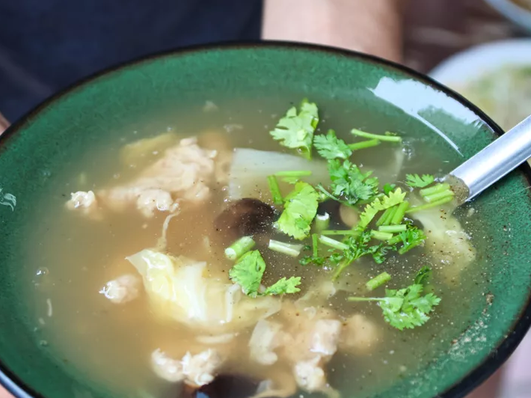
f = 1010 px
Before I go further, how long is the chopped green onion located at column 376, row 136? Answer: approximately 20 millimetres
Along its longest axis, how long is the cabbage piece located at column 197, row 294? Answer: approximately 49 millimetres
